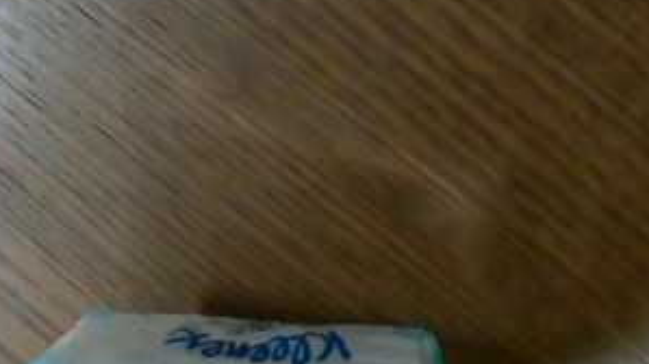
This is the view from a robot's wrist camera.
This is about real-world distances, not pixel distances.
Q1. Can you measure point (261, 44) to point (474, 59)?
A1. 2.7 centimeters

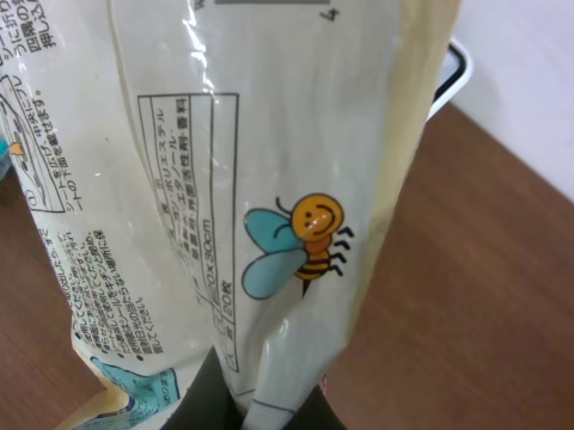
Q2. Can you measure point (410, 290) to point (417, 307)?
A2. 1.7 centimeters

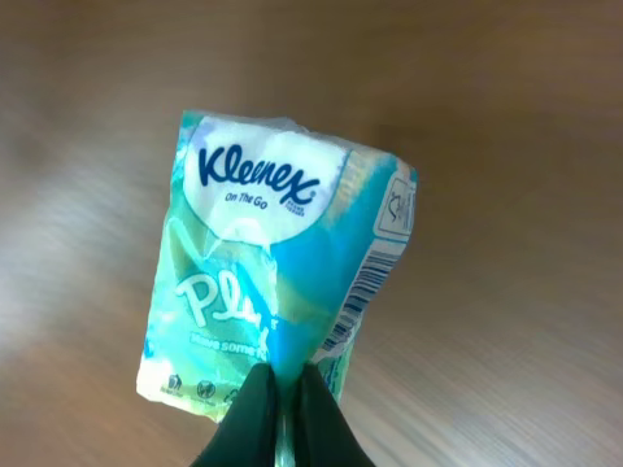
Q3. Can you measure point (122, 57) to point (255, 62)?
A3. 5.3 centimeters

